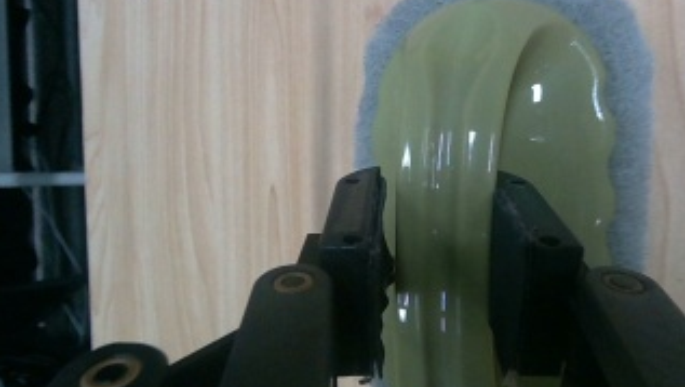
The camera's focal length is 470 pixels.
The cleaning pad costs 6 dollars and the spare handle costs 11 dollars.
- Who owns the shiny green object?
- I can't tell from the photo who owns it.
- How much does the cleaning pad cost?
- The cleaning pad costs 6 dollars.
- Need depth of the grey sponge at (625,98) from the camera. [centimeters] Format: JSON
- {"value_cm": 13.0}
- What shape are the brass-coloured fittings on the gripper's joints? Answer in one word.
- Round
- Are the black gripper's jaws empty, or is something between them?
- Something is between them
